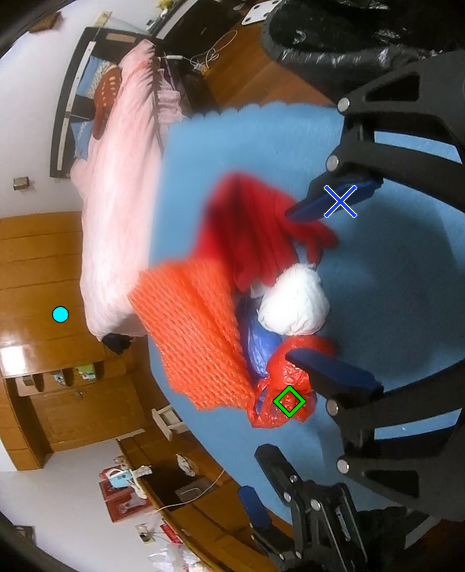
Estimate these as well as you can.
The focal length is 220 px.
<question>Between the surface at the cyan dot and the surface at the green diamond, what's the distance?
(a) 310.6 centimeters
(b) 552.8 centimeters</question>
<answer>(a)</answer>
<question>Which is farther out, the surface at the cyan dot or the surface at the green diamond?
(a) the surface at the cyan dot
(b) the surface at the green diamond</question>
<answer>(a)</answer>
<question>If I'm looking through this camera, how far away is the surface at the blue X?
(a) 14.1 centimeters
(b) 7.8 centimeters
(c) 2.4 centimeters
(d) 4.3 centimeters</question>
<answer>(b)</answer>
